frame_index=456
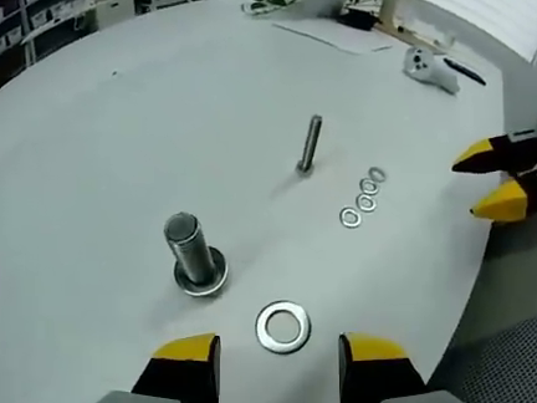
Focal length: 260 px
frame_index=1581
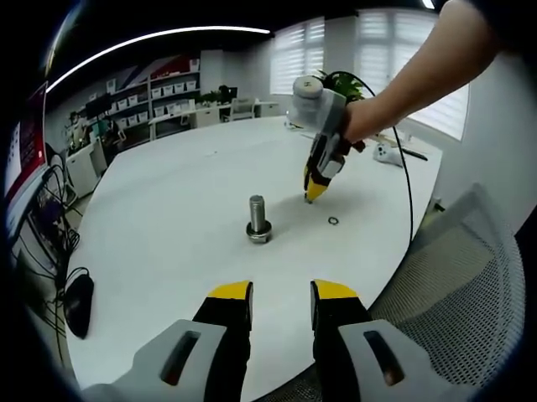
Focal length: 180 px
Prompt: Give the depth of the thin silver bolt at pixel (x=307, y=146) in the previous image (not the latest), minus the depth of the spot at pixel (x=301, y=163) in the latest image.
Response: -27.6 cm

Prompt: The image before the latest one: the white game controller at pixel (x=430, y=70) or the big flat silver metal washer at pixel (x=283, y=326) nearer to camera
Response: the big flat silver metal washer

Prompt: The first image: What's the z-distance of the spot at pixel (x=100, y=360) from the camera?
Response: 13.0 cm

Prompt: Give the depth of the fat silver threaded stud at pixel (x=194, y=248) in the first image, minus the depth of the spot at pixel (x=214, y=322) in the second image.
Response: 6.6 cm

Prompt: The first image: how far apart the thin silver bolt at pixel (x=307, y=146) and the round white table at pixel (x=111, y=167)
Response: 19.8 cm

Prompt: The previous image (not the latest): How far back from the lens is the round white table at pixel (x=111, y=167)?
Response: 23.8 cm

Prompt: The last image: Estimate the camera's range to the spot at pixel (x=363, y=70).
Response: 192.8 cm

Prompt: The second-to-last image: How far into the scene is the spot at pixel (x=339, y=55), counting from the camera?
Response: 45.7 cm

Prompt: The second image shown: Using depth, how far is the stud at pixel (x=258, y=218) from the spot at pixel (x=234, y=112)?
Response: 295.8 cm

